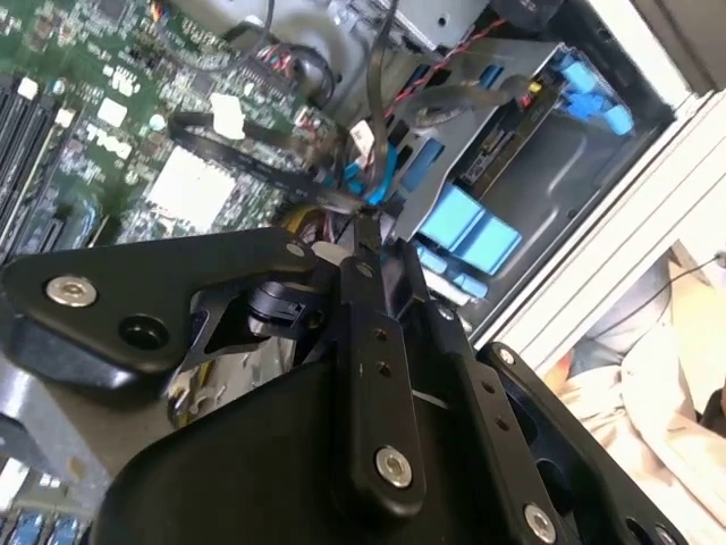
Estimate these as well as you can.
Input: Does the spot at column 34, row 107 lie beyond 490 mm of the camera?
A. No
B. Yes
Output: A
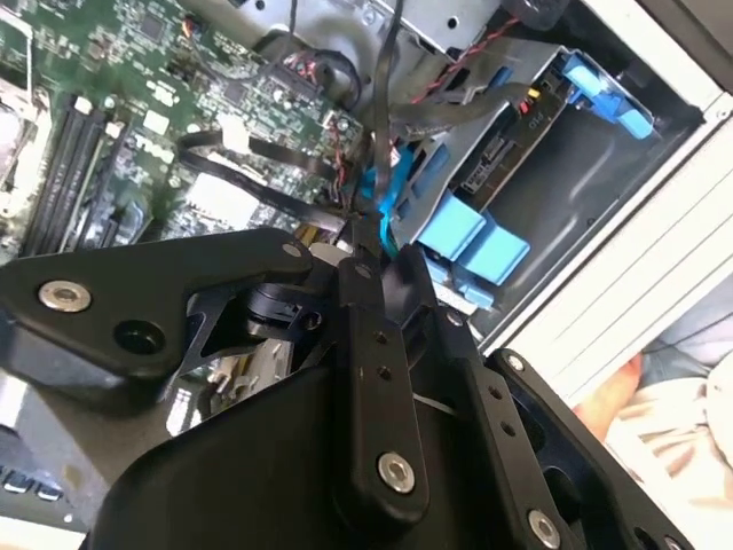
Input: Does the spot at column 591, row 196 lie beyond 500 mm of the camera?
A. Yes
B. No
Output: B
